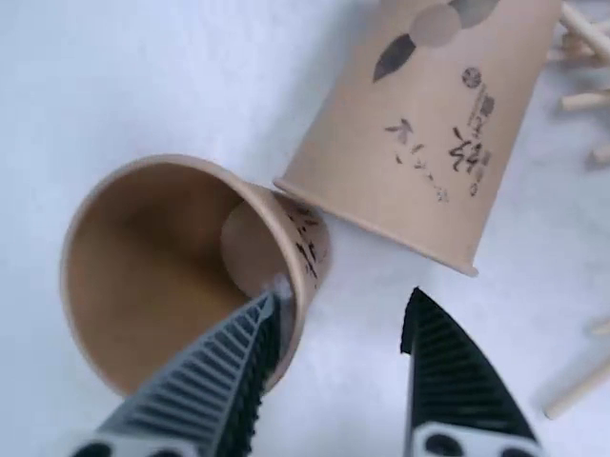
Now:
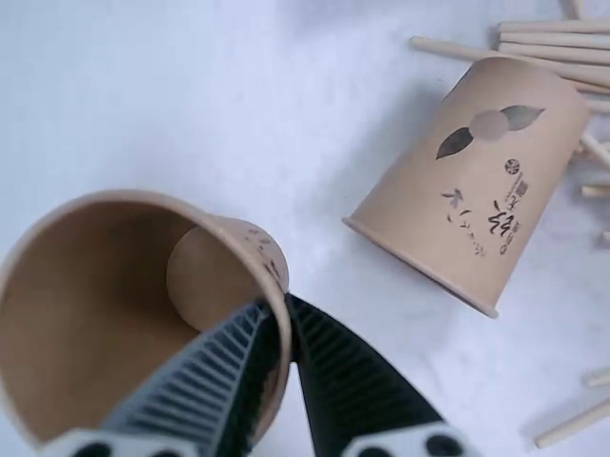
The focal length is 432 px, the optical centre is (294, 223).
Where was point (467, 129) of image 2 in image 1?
[407, 35]
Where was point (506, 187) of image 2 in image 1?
[467, 106]
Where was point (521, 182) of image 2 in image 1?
[486, 97]
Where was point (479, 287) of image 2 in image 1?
[448, 242]
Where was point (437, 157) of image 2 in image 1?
[375, 79]
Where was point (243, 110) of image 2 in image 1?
[146, 65]
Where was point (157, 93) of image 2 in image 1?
[43, 60]
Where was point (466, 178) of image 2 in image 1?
[414, 102]
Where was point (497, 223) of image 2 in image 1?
[460, 156]
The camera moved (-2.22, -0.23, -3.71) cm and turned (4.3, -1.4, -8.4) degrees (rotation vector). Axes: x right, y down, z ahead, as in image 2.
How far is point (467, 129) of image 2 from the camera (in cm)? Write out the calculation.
Same point in image 1: (407, 35)
Lens distortion: small
Without the rotation = (407, 35) rotated by (-4.3, 1.4, 8.4) degrees = (438, 90)
Shift in y = 90 − 129 = -39 px
Pixels from centre = 90 − 223 = -133 px
Depth = (focal length × move down − pixels from centre × move ahead) / shift = (432 × (-0.23) − (-133) × (-3.71)) / (-39) = (-99.36 − 493.43) / (-39) = -592.79 / (-39) = 15.2 cm
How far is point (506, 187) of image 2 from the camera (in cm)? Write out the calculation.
Same point in image 1: (467, 106)
Lens distortion: small
Without the rotation = (467, 106) rotated by (-4.3, 1.4, 8.4) degrees = (489, 166)
Shift in y = 166 − 187 = -21 px
Pixels from centre = 166 − 223 = -57 px
Depth = (focal length × move down − pixels from centre × move ahead) / shift = (432 × (-0.23) − (-57) × (-3.71)) / (-21) = (-99.36 − 211.47) / (-21) = -310.83 / (-21) = 14.8 cm
